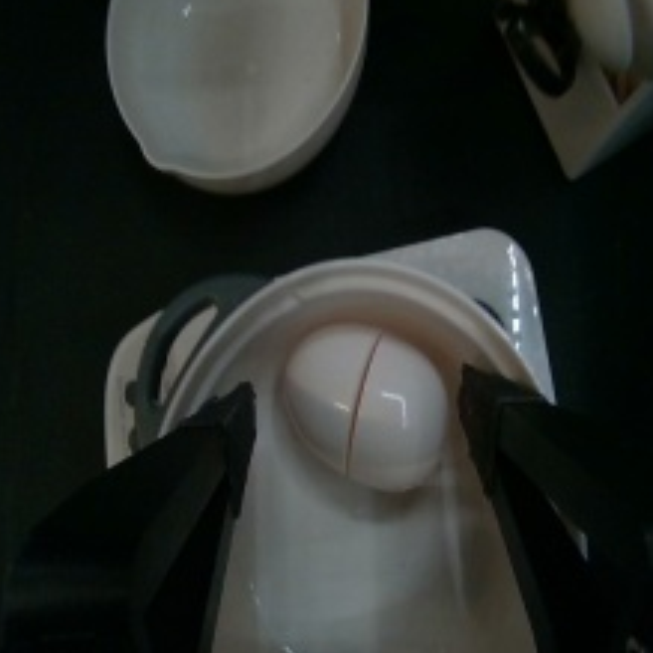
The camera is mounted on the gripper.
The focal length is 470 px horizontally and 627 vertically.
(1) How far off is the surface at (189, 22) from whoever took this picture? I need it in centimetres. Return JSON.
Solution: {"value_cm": 22.6}
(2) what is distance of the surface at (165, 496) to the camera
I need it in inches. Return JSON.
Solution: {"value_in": 3.4}
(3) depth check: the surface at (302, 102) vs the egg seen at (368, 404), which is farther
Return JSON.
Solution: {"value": "surface at (302, 102)"}
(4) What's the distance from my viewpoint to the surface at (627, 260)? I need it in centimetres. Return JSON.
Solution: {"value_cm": 20.6}
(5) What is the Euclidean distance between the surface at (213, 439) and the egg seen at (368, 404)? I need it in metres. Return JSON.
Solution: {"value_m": 0.049}
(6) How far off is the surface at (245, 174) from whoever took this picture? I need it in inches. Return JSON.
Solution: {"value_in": 7.5}
